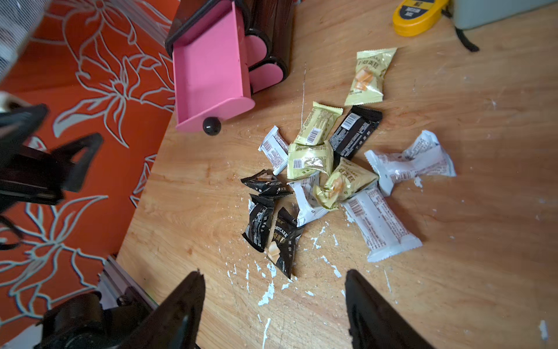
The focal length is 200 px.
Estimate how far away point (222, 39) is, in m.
0.35
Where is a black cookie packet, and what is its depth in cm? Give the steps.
Pixel: (262, 182)
Edge pixels: (259, 194), (274, 174)
Size in the image = √((274 - 259)² + (194 - 174)²) = 25 px
True size ≈ 4.0 cm
Distance = focal length × true size / size in the image = 200 × 4.0 / 25 = 32.0 cm
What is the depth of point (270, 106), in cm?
42.2
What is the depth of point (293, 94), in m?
0.40
